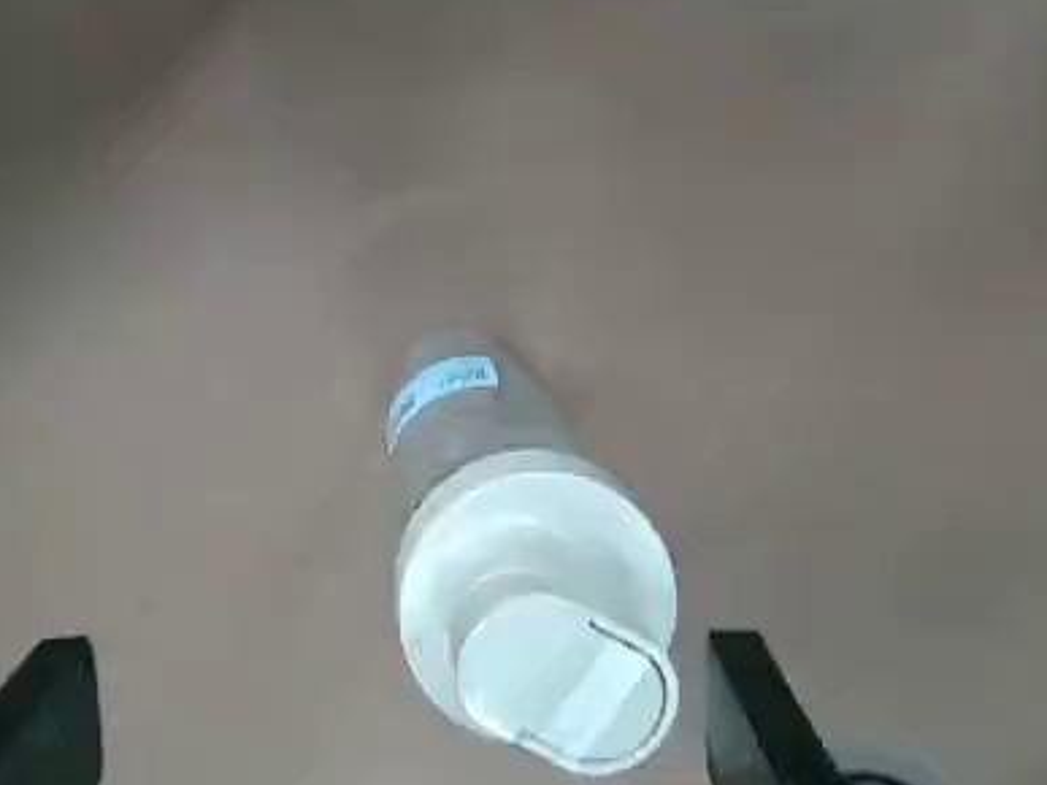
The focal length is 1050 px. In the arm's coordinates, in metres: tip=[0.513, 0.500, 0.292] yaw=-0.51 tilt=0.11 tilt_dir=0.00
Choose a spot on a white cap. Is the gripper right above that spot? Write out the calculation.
White cap: pixel (537, 642)
Spot straight below the gripper: (388, 363)
Error right in the picture: about 0.022 m
Error up in the picture: about -0.013 m
Picture right, in the arm's axes = (cos(yaw), sin(yaw)) = (cos(-0.51), sin(-0.51)) = (0.873, -0.488)
Picture up, in the arm's axes = (-sin(yaw), cos(yaw)) = (0.488, 0.873)
Move = error right * picture right + error up * picture up = 0.022 * (0.873, -0.488) + (-0.013) * (0.488, 0.873) = (0.013, -0.022) m
Target = tip + move = (0.513, 0.500) + (0.013, -0.022) = (0.526, 0.478) m
Distance to move = sqrt(0.013^2 + (-0.022)^2) = 0.026 m
Lined up (within 0.02 m)? 0.026 >= 0.02, so no
